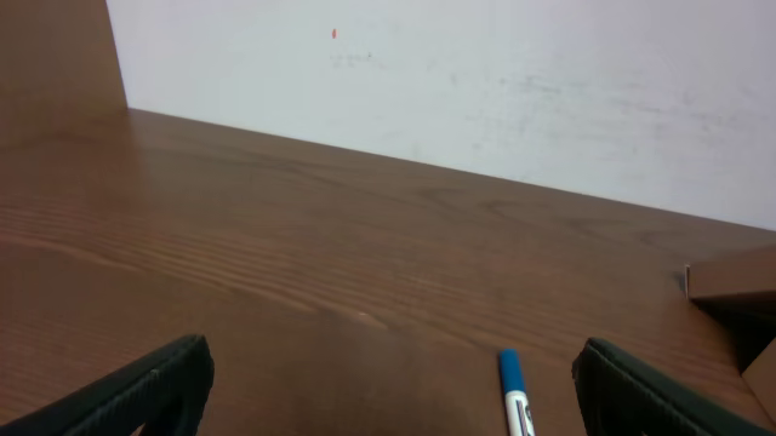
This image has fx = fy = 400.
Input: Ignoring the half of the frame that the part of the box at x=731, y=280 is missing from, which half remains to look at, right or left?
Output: Right.
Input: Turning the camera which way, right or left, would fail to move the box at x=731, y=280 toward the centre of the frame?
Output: Left.
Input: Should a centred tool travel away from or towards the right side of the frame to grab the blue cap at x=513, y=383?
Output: Towards.
